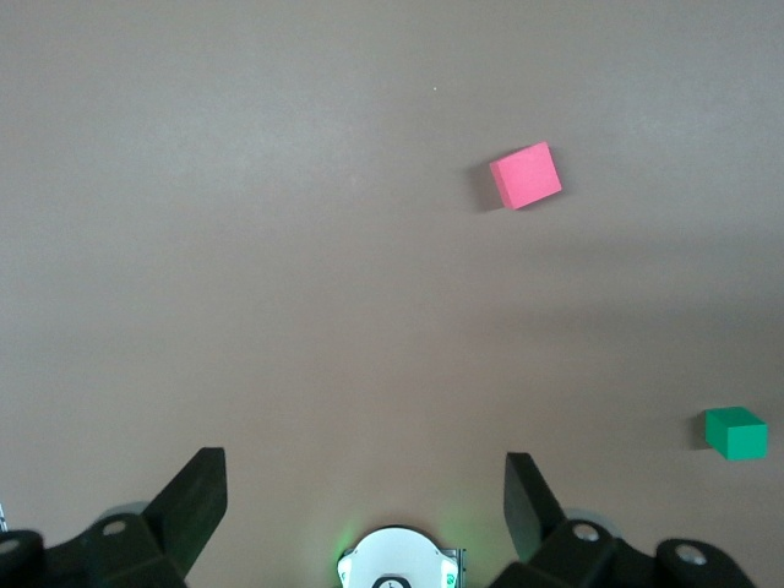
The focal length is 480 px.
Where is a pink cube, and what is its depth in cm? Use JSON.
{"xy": [527, 177], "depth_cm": 54.8}
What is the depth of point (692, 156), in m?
0.586
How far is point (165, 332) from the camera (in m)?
0.683
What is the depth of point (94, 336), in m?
0.690
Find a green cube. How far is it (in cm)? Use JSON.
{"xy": [736, 434], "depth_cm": 61.9}
